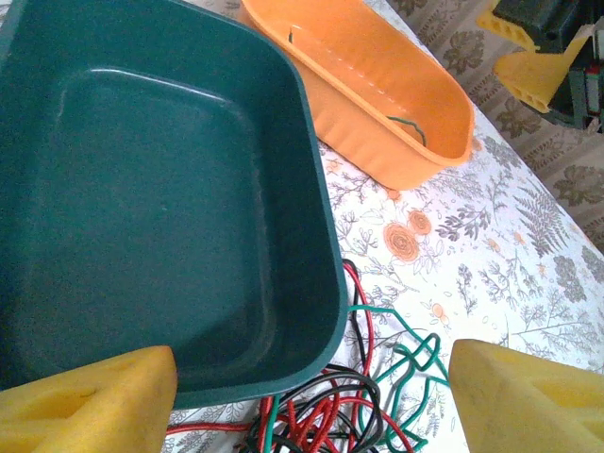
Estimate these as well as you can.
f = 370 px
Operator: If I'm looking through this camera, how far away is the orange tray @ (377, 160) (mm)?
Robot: 326
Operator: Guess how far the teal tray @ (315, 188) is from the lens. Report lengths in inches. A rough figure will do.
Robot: 9
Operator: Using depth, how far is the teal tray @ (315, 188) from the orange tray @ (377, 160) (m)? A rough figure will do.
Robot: 0.13
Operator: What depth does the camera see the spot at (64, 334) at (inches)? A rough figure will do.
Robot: 7
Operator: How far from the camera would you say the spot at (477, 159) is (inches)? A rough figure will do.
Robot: 19
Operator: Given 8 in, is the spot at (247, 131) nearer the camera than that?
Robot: no
